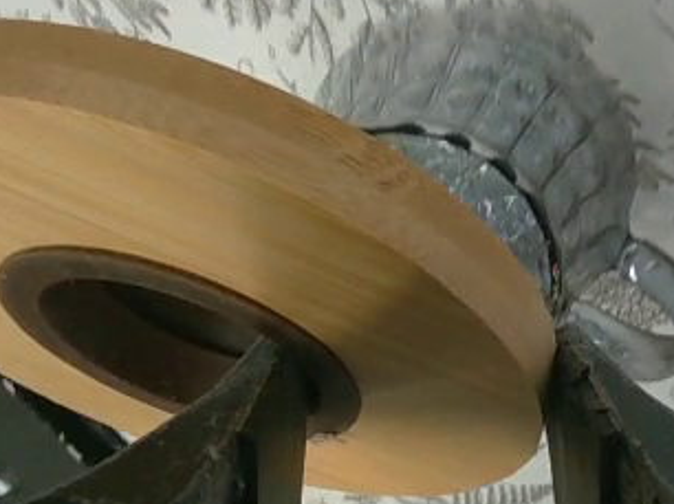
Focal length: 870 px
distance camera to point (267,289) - 11.9 cm
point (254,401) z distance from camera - 10.8 cm
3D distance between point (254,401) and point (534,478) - 26.0 cm
